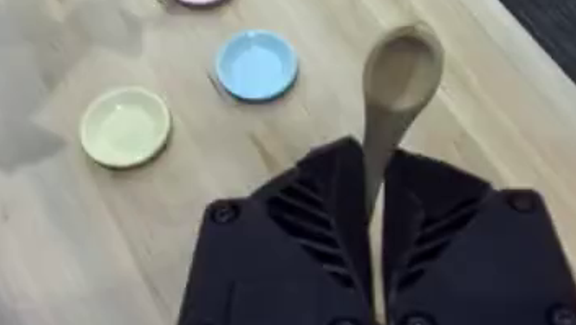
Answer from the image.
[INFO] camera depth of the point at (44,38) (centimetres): 62.7
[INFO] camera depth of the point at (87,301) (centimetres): 52.9
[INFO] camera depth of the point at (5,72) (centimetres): 61.3
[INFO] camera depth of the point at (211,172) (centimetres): 56.7
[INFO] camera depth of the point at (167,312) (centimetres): 52.3
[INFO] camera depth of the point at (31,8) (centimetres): 64.0
